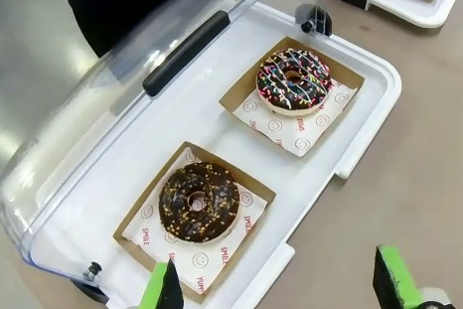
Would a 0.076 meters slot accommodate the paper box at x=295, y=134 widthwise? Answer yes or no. no
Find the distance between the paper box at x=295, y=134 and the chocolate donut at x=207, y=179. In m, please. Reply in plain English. That's roughly 0.119 meters.
